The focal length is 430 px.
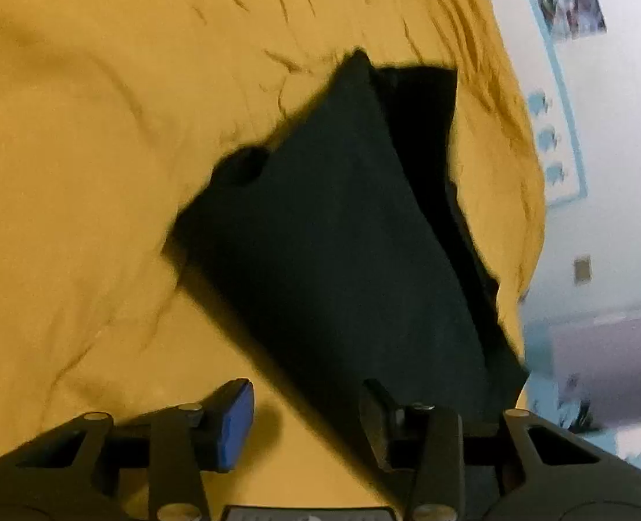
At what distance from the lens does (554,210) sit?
1.937 m

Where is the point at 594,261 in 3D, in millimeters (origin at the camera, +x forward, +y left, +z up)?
(2001, -1472, 13)

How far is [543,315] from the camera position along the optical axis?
2.299m

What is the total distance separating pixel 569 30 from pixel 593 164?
2.101 feet

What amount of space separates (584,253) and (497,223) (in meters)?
1.175

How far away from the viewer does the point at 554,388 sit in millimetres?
1955

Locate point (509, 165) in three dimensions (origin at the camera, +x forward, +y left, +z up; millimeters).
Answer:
(1487, -702, 360)

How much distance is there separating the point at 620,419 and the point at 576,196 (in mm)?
1371

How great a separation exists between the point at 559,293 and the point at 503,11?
1525mm

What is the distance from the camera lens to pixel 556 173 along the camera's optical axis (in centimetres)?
179.8

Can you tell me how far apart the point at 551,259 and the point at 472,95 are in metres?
1.172

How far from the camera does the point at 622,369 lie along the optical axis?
1.822m

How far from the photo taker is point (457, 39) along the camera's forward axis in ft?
4.008

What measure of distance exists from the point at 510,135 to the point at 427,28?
67.1 centimetres

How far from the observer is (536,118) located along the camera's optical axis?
5.539 feet

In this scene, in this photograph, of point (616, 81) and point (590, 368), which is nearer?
point (616, 81)

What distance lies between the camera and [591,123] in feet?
5.396

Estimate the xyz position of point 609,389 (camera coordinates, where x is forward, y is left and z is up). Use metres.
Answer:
(1.924, -1.593, -0.679)

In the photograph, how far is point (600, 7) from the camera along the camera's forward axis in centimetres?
134.6
